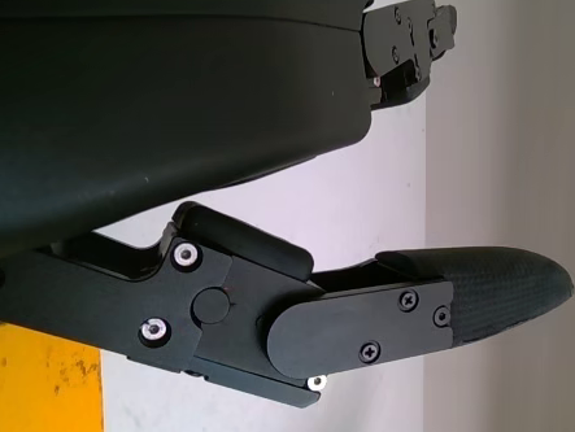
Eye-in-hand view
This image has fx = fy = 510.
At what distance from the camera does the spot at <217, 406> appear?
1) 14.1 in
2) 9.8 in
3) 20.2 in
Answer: 2
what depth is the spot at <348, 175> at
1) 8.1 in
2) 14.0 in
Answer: 2
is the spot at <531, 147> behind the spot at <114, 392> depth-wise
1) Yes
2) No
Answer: 1
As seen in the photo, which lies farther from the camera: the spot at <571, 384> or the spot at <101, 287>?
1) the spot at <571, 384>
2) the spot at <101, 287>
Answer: 1
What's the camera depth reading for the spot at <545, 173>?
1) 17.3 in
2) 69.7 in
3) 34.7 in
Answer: 1
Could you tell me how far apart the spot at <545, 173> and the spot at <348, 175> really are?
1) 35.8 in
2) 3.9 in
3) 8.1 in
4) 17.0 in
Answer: 3
